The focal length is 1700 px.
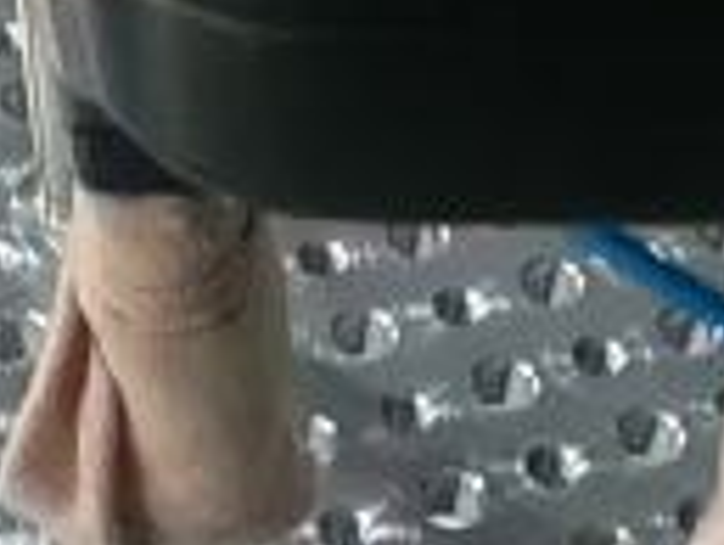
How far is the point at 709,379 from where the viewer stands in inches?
8.89

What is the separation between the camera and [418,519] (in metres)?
0.207

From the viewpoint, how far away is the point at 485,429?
0.217 m

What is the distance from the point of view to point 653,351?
228 millimetres

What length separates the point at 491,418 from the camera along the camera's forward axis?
0.219 meters

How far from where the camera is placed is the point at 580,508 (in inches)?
8.27

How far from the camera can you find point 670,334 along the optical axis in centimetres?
23.1

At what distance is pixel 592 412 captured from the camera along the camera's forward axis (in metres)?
0.220
